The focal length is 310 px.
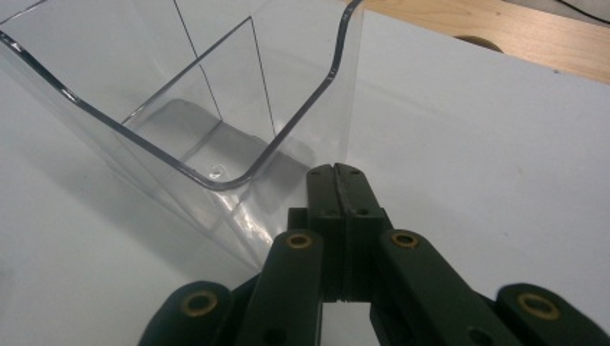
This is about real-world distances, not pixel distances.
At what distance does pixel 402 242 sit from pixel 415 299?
18 millimetres

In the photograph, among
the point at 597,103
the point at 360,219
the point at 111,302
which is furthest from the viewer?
the point at 597,103

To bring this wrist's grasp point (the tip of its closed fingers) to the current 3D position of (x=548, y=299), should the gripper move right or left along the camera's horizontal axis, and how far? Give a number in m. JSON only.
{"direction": "right", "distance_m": 0.036}

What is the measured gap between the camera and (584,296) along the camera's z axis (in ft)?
0.421

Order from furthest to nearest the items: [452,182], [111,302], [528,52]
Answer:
[528,52]
[452,182]
[111,302]

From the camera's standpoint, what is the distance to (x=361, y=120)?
0.184 meters

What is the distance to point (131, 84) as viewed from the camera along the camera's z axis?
0.205m

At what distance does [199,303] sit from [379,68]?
7.48 inches

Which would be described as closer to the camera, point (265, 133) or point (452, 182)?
point (452, 182)

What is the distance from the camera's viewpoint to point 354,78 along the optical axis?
7.93 inches

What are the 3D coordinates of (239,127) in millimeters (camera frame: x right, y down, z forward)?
(-39, -28, 188)

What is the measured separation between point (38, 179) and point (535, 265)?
25.6 cm

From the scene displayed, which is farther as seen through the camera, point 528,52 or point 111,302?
point 528,52

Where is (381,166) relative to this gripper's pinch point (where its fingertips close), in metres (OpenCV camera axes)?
(0.033, -0.012, 0.054)

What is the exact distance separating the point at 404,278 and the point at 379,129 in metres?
0.130

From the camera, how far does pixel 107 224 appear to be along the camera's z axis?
0.156m

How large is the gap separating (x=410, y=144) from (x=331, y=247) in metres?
0.112

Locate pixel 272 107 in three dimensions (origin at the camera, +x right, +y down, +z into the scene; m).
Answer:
(-0.019, -0.041, 0.196)

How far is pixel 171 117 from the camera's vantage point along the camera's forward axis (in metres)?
0.195

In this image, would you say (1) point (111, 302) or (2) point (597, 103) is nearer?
(1) point (111, 302)

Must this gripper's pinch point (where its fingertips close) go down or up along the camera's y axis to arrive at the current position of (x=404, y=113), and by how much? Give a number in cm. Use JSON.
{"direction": "up", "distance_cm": 4.4}

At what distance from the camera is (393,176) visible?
0.163 metres

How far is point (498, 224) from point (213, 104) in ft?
0.564

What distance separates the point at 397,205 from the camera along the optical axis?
15.4cm

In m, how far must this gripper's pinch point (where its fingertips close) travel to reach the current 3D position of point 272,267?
0.052

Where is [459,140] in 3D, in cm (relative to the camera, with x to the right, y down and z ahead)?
(8.7, -1.8, 17.3)

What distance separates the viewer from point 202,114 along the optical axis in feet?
0.638
